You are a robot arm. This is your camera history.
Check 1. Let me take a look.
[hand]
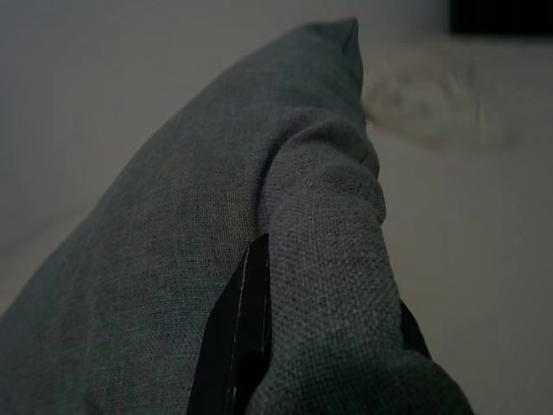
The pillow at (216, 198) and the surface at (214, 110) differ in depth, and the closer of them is the pillow at (216, 198).
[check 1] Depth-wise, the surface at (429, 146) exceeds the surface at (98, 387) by 38 cm.
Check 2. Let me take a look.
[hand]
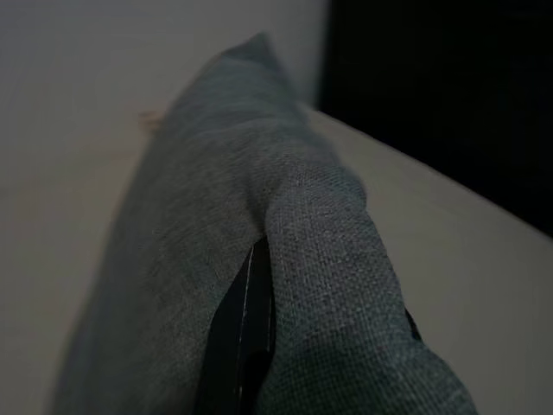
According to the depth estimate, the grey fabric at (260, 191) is 11 cm from the camera.
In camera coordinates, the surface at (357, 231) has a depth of 8 cm.
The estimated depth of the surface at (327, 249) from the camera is 7 cm.
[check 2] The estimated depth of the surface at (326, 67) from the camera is 106 cm.
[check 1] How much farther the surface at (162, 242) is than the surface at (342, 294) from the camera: 5 cm.
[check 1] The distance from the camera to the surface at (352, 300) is 6 cm.
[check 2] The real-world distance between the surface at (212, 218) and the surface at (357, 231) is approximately 6 cm.
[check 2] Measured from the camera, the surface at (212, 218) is 12 cm away.
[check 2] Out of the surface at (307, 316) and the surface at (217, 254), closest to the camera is the surface at (307, 316).
